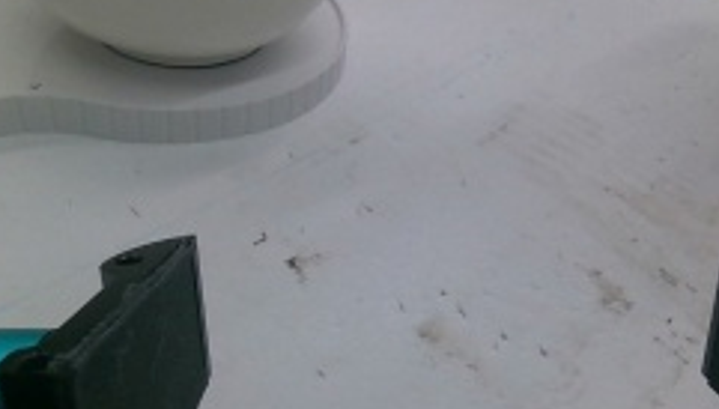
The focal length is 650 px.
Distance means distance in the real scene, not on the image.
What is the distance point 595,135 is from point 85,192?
0.229 m

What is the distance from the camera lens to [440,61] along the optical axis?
0.344 m

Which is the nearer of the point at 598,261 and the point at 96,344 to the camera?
the point at 96,344

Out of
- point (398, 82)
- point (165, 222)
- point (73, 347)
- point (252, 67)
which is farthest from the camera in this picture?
point (398, 82)

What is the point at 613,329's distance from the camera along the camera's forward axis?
0.222 m

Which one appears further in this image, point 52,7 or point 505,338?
point 52,7

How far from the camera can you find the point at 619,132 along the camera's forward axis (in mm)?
322

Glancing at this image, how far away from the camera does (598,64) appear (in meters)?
0.375

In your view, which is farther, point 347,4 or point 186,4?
point 347,4

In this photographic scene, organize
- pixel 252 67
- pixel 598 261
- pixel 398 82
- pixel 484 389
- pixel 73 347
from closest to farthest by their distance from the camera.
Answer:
pixel 73 347 < pixel 484 389 < pixel 598 261 < pixel 252 67 < pixel 398 82

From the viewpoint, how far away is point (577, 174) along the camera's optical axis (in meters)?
0.290

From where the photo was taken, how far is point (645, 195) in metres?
0.287

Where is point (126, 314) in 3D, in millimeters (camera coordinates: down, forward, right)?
(13, 77, -27)

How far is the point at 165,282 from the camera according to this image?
0.291 feet

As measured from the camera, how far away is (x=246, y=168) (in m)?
0.255

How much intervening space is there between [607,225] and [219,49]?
172 millimetres

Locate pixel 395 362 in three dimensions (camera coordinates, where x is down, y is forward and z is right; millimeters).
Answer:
(49, 198, 11)

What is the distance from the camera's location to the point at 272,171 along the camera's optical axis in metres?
0.256

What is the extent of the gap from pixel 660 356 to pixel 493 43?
0.696ft

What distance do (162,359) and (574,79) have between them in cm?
31.9

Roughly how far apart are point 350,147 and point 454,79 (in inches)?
3.44

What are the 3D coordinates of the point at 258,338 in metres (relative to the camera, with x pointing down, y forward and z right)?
(0.041, 0.197, -0.031)

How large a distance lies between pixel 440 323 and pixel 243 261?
6.9 cm
